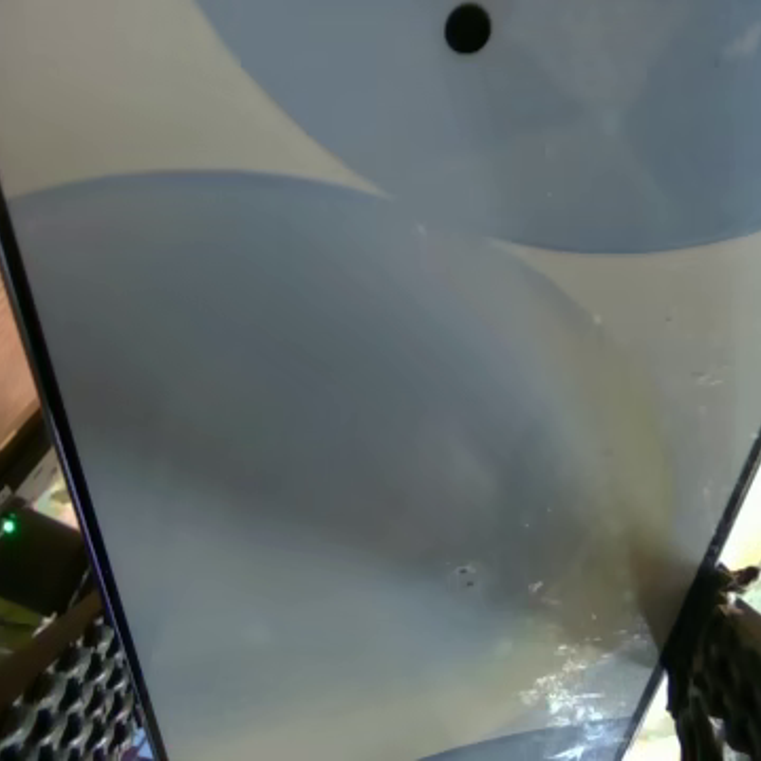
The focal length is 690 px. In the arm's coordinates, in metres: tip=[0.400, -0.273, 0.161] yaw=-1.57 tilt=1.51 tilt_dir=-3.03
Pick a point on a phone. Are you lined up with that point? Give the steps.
Phone: pixel (425, 242)
Spot straight below the gripper: (371, 625)
Offset right in the picture ≈ 0.049 m
Offset up in the picture ≈ 0.009 m
Picture right, in the arm's axes = (cos(yaw), sin(yaw)) = (cos(-1.57), sin(-1.57)) = (0.001, -1.000)
Picture up, in the arm's axes = (-sin(yaw), cos(yaw)) = (1.000, 0.001)
Move = offset right × picture right + offset up × picture up = 0.049 × (0.001, -1.000) + 0.009 × (1.000, 0.001) = (0.009, -0.049) m
New position = tip + move = (0.400, -0.273) + (0.009, -0.049) = (0.409, -0.322) m
Distance to move = √(0.009² + (-0.049)²) = 0.050 m
Lined up (within 0.02 m)? 0.050 ≥ 0.02, so no
